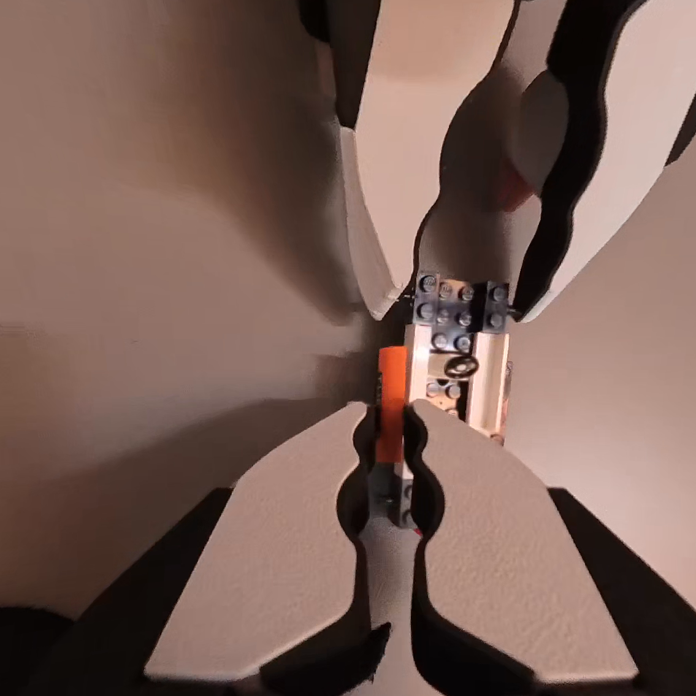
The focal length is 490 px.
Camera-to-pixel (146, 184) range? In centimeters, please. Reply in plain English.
19 centimeters, roughly.
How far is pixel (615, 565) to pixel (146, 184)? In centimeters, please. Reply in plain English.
Estimated: 18 centimeters.
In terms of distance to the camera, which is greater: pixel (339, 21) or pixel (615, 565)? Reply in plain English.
pixel (339, 21)
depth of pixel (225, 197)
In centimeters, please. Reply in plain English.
It's roughly 19 centimeters from the lens.
